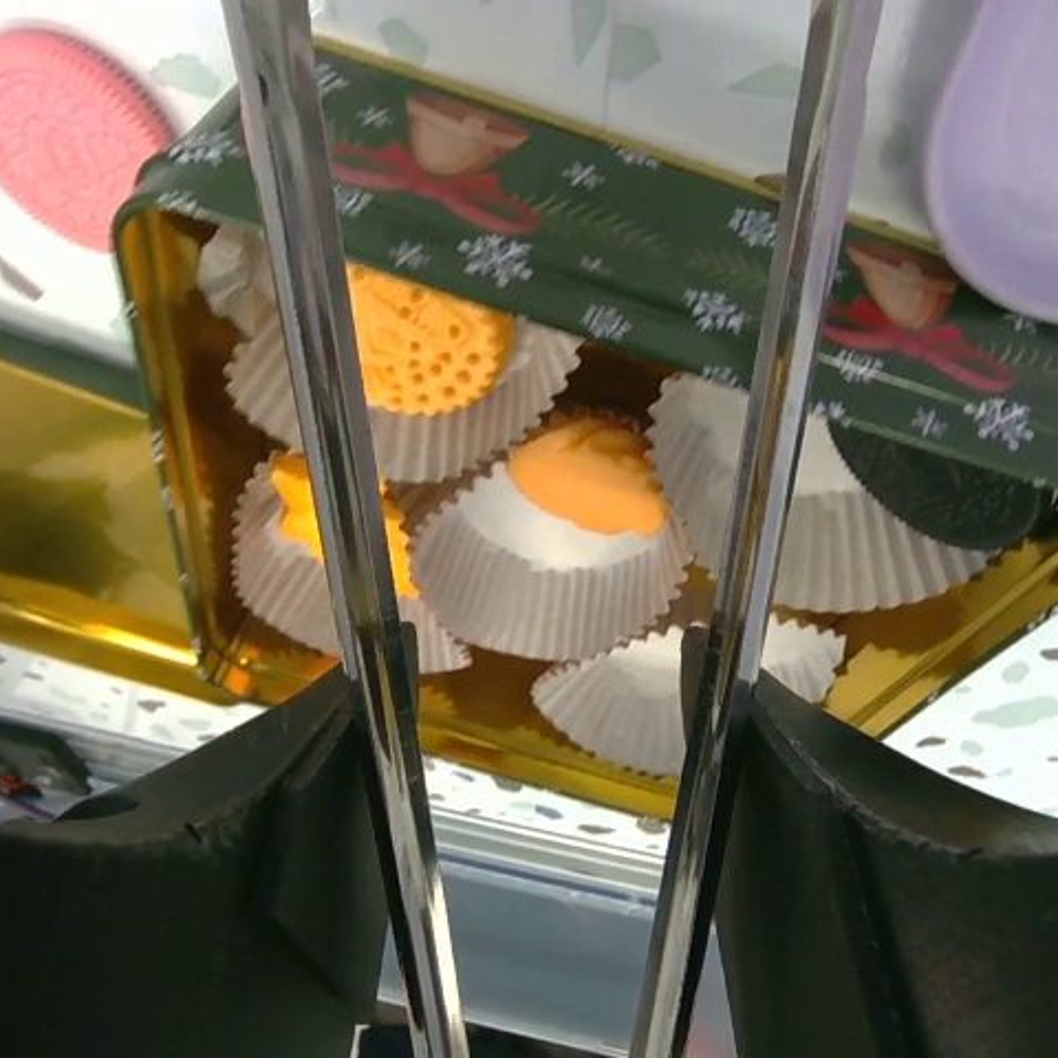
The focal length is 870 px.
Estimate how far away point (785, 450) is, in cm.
8.7
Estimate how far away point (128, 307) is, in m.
0.14
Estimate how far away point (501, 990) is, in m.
0.73
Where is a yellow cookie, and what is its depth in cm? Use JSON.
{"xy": [587, 472], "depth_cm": 19.0}
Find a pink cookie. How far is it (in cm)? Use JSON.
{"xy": [62, 126], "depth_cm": 17.3}
